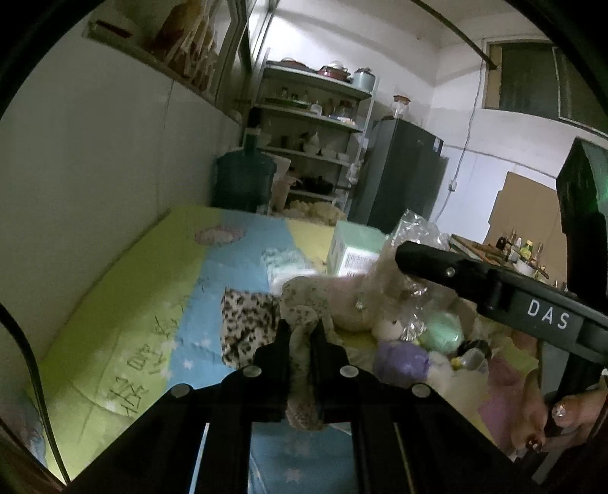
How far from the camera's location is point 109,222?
206mm

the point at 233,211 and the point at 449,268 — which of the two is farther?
the point at 233,211

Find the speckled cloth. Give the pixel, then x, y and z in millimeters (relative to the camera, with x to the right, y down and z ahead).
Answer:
(304, 365), at (1, 44, 95)

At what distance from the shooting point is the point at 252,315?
17.6cm

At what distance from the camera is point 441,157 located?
1.920 metres

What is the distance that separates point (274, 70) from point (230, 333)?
210.9cm

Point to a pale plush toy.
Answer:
[342, 304]

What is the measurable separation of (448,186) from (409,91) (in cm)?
120.9

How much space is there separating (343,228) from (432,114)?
2802 millimetres

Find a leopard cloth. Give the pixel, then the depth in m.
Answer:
(247, 323), 0.170 m

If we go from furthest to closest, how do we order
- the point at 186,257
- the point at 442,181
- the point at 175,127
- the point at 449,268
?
1. the point at 442,181
2. the point at 175,127
3. the point at 186,257
4. the point at 449,268

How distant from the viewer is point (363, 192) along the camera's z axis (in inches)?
83.55

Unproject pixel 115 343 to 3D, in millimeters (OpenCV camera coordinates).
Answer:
(-151, 64, 135)

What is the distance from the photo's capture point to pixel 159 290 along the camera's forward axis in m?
0.205

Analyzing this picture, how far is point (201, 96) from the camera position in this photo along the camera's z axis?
430mm

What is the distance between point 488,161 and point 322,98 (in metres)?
1.641

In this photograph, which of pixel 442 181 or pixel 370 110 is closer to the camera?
pixel 370 110

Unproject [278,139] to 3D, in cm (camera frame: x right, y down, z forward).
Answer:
(-21.0, -111.4, 185.5)

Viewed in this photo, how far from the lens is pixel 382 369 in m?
0.154

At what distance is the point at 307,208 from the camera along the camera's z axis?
141.7 cm
